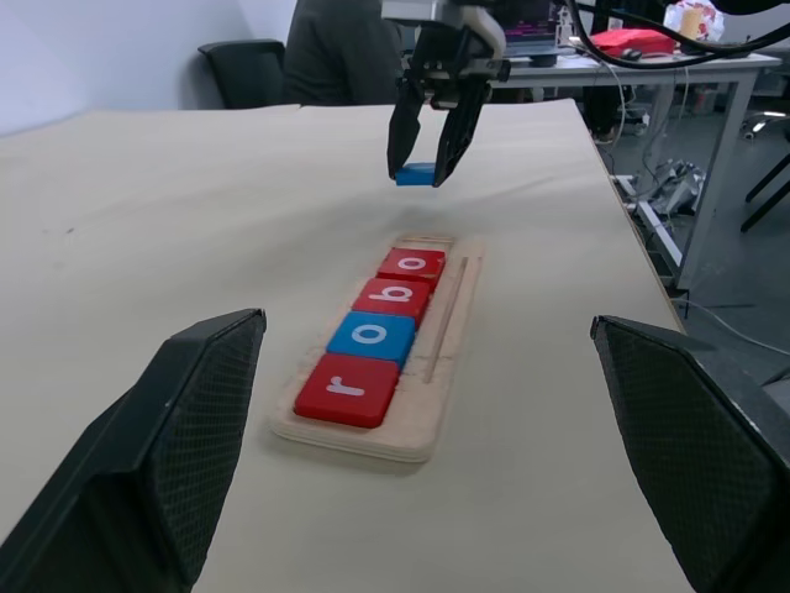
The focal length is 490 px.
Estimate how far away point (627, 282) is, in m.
0.247
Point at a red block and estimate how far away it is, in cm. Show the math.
Pixel: (349, 389)
Edge pixels: (307, 382), (392, 397)
Apparent size = √((392 − 307)² + (397 − 382)²) = 86 px
Actual size ≈ 3.1 cm
Depth = focal length × actual size / apparent size = 490 × 3.1 / 86 = 17.7 cm
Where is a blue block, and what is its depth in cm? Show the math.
Pixel: (365, 334)
Edge pixels: (339, 328), (411, 343)
Apparent size = √((411 − 339)² + (343 − 328)²) = 74 px
Actual size ≈ 3.1 cm
Depth = focal length × actual size / apparent size = 490 × 3.1 / 74 = 20.5 cm
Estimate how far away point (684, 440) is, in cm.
7.0
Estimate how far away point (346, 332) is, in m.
0.196
